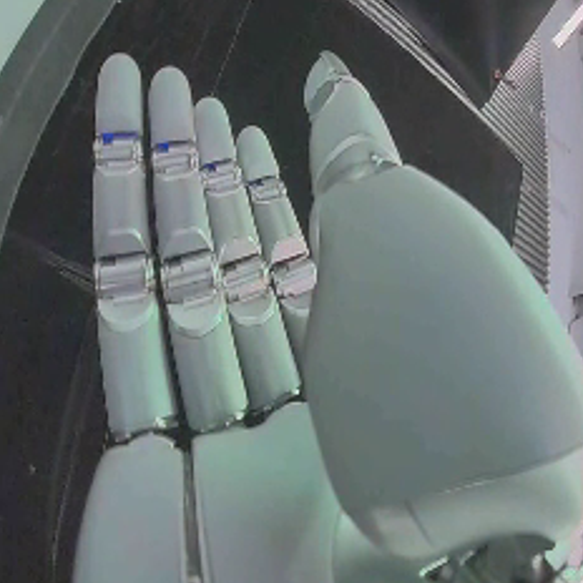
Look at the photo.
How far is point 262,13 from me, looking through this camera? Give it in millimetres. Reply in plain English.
The z-distance from the camera to point 262,13 is 796 mm.

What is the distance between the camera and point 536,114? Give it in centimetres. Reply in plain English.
Point 536,114 appears at a camera distance of 146.2 cm.

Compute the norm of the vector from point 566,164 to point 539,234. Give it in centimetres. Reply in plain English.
Straight-line distance, point 566,164 to point 539,234: 90.4 cm.

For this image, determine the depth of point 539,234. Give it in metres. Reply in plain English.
Measured from the camera, point 539,234 is 1.439 m away.

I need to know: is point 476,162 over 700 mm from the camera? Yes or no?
Yes

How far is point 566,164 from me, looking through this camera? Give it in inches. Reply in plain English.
The camera sees point 566,164 at a depth of 71.2 in.

